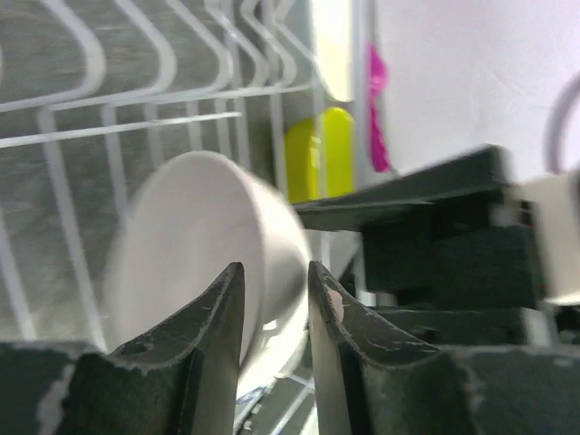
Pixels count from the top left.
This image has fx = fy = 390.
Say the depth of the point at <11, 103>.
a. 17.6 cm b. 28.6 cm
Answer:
a
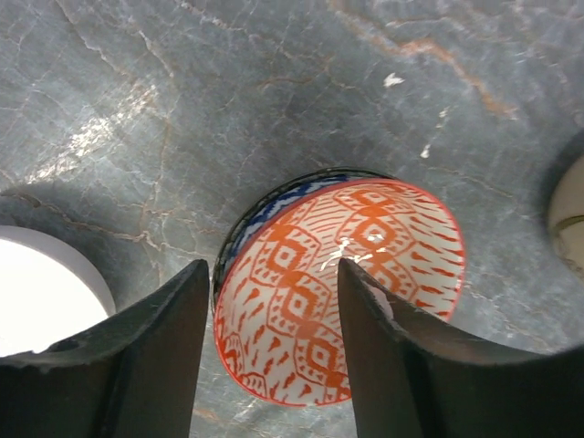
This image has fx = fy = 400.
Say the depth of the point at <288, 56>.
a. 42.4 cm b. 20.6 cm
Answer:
b
